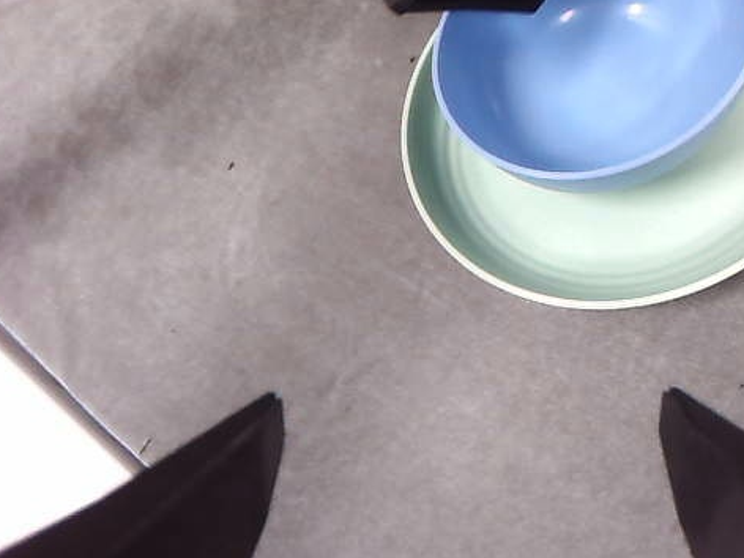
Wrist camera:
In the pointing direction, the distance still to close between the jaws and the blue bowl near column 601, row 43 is 25.7 cm.
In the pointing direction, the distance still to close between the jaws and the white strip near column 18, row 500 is 19.4 cm.
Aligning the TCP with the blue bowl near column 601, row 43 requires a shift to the right.
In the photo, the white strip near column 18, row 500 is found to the left of the gripper.
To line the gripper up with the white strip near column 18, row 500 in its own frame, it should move 23.7 cm left and 18.7 cm down.
